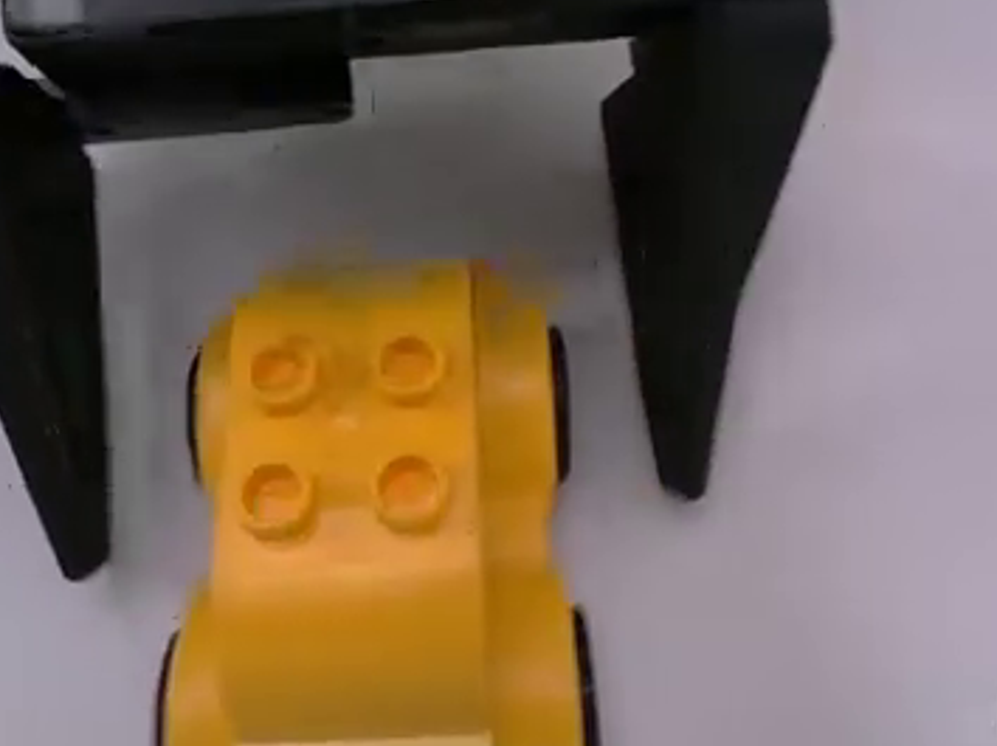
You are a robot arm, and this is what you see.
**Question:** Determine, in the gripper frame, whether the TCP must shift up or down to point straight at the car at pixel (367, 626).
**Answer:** Down.

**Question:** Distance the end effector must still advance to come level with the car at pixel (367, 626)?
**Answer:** About 29 millimeters.

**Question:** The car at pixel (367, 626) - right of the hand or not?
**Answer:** No.

